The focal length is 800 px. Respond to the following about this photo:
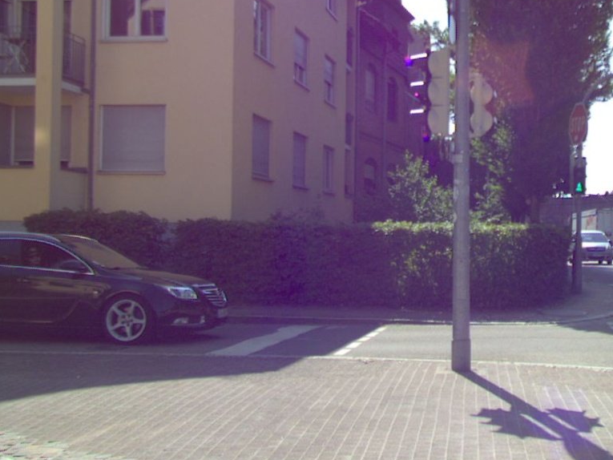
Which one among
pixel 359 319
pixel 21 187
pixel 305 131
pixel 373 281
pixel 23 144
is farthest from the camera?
pixel 305 131

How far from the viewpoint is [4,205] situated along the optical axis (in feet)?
56.6

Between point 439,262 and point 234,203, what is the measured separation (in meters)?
4.97

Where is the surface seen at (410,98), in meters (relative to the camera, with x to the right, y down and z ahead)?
(4.74, -5.78, 35.71)

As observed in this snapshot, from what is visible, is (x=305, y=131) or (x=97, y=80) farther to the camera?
(x=305, y=131)

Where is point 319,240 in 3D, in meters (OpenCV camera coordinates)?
(0.28, 0.20, 15.31)

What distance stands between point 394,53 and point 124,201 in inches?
652

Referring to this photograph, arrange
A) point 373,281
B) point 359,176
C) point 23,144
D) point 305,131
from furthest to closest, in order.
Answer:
1. point 359,176
2. point 305,131
3. point 23,144
4. point 373,281

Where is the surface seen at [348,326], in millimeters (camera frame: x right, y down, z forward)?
(754, 1589, 13608)

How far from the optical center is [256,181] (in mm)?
18923

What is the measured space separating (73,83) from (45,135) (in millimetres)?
1522

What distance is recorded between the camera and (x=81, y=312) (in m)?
11.0

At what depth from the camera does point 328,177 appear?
26123mm

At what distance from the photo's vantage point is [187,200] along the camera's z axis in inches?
693

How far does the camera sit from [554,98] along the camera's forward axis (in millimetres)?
18419

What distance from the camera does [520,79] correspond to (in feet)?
61.0

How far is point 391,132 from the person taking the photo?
3313 centimetres

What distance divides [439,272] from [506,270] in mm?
1273

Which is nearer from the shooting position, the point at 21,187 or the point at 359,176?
the point at 21,187

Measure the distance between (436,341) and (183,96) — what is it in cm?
902

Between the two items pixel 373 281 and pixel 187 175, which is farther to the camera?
pixel 187 175

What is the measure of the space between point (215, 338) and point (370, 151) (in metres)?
19.7

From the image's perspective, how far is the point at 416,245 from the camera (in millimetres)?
15134
